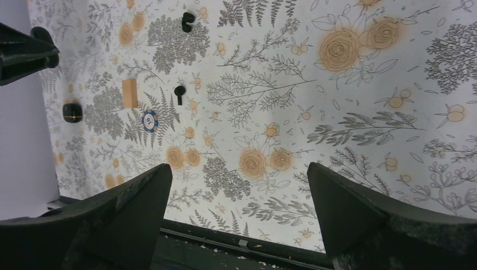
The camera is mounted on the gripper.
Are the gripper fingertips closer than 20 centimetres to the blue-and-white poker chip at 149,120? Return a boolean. false
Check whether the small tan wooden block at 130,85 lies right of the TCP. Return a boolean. false
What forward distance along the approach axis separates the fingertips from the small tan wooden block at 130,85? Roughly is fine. That'd be 10 inches.
